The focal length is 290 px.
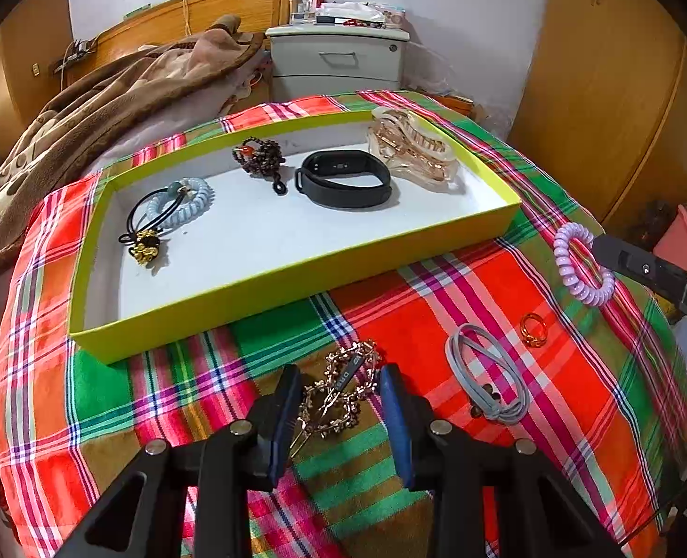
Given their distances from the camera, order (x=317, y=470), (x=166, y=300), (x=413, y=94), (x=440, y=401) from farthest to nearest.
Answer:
(x=413, y=94) → (x=166, y=300) → (x=440, y=401) → (x=317, y=470)

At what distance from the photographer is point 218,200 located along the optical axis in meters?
0.192

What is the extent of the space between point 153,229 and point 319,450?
171 mm

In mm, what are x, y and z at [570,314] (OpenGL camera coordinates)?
(157, -22, -154)

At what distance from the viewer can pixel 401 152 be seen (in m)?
0.202

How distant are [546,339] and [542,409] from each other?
0.045 meters

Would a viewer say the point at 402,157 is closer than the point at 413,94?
Yes

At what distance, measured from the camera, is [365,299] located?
0.496ft

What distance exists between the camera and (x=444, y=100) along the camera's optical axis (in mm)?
926

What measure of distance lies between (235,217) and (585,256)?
0.287 m

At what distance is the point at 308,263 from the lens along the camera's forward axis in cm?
12.3

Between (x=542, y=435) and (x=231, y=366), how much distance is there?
0.162 metres

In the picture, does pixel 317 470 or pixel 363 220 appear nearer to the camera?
pixel 317 470

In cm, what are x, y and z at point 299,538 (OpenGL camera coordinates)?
(-1.7, -10.4, -8.1)

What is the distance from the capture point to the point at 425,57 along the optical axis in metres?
0.830

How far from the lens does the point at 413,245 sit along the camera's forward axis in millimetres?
149

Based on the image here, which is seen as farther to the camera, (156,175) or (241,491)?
(156,175)

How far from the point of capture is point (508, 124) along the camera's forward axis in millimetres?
1106

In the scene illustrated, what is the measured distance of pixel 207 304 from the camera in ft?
0.379

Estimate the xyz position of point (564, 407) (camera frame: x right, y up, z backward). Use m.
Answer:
(0.125, -0.069, -0.116)

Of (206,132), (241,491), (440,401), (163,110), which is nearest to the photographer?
(241,491)

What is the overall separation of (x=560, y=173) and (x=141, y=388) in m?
1.188

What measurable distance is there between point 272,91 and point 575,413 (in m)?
0.983
